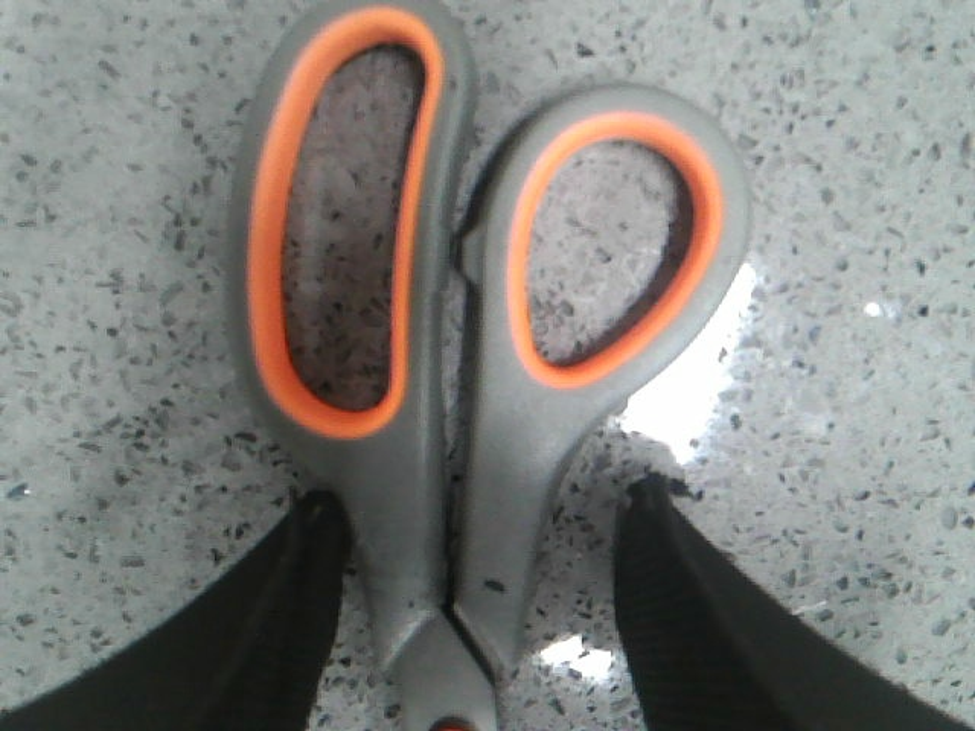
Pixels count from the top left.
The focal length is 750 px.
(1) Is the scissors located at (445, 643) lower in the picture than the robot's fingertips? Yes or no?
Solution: Yes
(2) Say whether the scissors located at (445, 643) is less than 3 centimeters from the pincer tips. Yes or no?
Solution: Yes
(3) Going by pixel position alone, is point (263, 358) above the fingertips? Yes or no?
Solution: Yes
